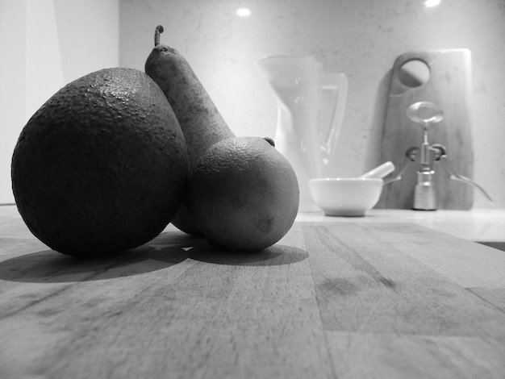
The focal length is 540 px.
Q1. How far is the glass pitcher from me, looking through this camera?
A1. 757 millimeters

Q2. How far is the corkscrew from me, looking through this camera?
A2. 833 millimeters

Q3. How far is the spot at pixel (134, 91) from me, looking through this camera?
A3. 415 millimeters

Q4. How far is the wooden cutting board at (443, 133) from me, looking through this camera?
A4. 860 millimeters

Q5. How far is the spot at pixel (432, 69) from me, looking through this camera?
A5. 863 millimeters

